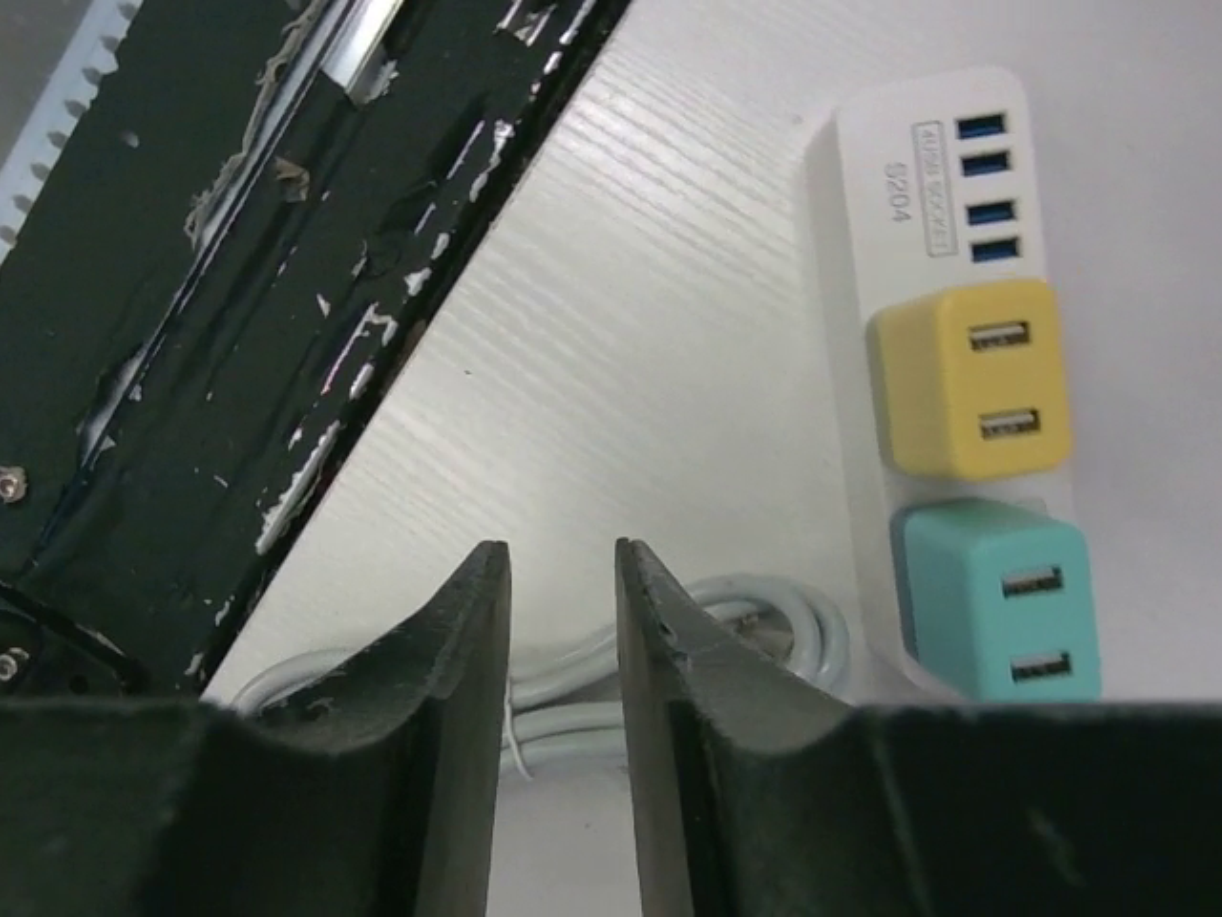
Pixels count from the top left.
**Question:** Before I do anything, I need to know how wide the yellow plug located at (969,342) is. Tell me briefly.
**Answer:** Roughly 0.040 m.

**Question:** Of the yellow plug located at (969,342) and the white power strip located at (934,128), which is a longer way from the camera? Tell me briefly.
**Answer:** I'd go with the white power strip.

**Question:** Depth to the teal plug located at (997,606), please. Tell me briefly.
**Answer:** 0.169 m or so.

